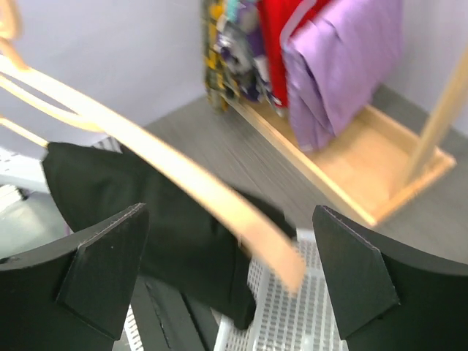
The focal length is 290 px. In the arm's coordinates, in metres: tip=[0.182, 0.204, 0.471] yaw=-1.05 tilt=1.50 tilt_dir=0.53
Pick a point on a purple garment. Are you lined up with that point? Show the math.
Purple garment: at (338, 58)
Spot straight below the gripper: (277, 331)
Gap right in the image: about 0.145 m
Gap up in the image: about 0.351 m
Image right, in the arm's axes = (cos(yaw), sin(yaw)) = (cos(-1.05), sin(-1.05)) = (0.498, -0.867)
Image up, in the arm's axes = (-sin(yaw), cos(yaw)) = (0.867, 0.498)
Move = gap right * image right + gap up * image up = 0.145 * (0.498, -0.867) + 0.351 * (0.867, 0.498) = (0.377, 0.049) m
New position = tip + move = (0.182, 0.204) + (0.377, 0.049) = (0.559, 0.253) m
Distance to move = sqrt(0.377^2 + 0.049^2) = 0.380 m
Lined up (within 0.02 m)? 0.380 >= 0.02, so no
